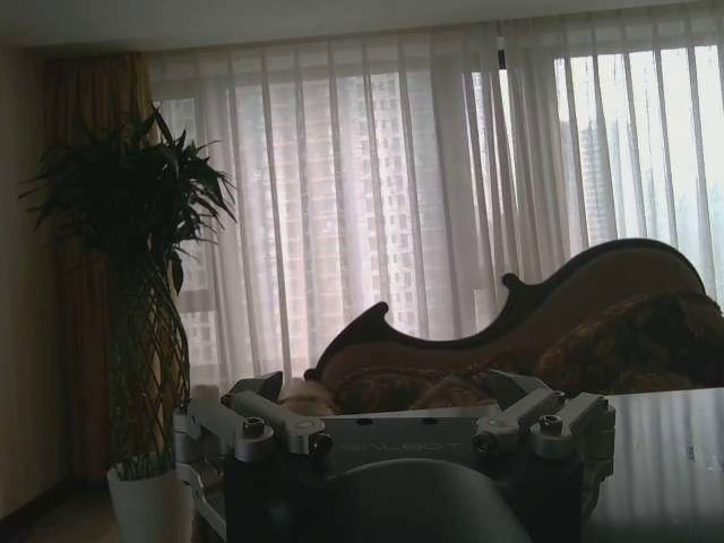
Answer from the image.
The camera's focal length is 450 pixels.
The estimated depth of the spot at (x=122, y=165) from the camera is 1488 millimetres.
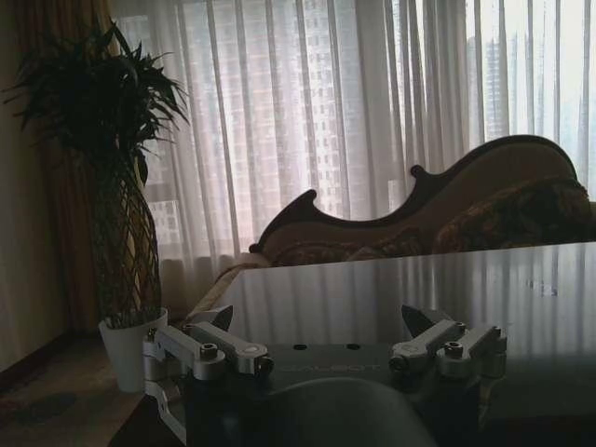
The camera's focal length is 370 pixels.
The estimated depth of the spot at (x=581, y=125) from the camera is 2356 millimetres.
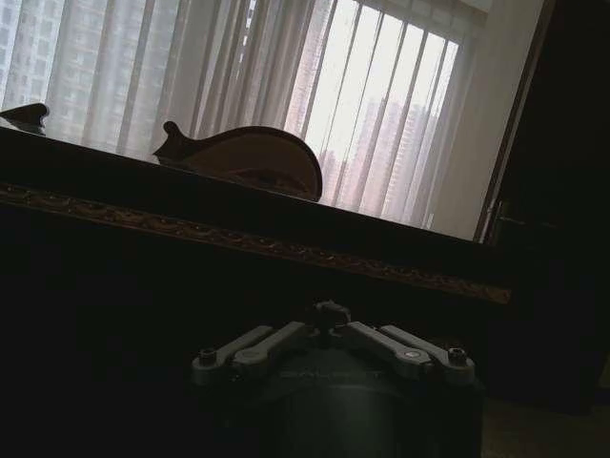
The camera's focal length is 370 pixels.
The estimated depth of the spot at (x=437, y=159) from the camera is 2262 millimetres.
